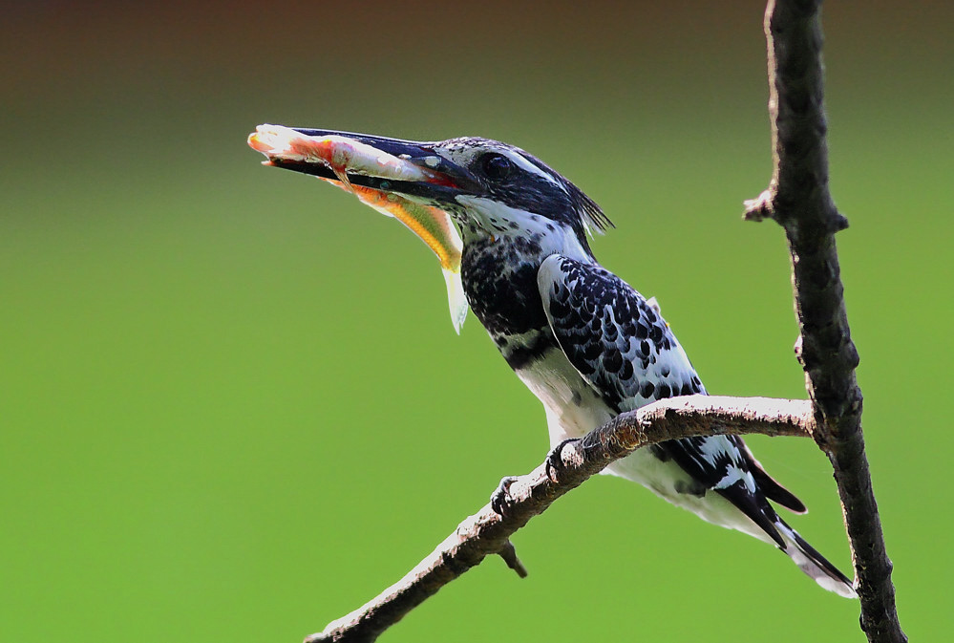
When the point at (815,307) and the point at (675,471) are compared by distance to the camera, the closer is the point at (815,307).
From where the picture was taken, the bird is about 17.8 in away.
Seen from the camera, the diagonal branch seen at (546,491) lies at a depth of 17.6 in.
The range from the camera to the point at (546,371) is 18.6 in.
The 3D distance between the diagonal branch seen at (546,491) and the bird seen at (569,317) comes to 2.3 in.
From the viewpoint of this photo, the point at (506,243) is 18.1 in away.
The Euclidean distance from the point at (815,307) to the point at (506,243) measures 5.7 in.
